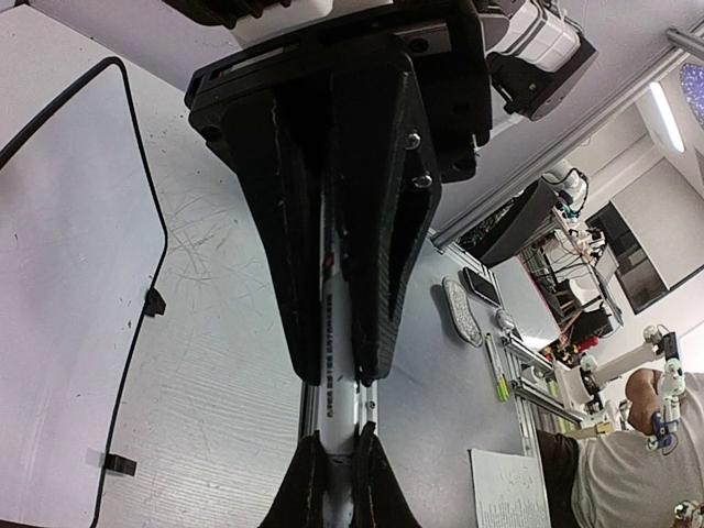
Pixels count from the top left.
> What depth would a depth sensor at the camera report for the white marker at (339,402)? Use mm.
85
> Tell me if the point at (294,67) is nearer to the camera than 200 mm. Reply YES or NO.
YES
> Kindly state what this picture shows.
The picture shows a white, pen-like object held between black gripper fingers over a pale work surface, with a white board at the left and a room with equipment at the right.
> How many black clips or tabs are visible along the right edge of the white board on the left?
Two black tabs.
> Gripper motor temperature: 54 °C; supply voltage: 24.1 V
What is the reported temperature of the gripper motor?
The reported gripper motor temperature is 54 °C.
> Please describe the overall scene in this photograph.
Black robotic gripper fingers hold a white, pen-like object above a pale, scratched work surface. A white board with a black edge lies on the left, while several small items and a sheet of paper rest on the right. In the background, a person and other equipment are visible in a brightly lit room.
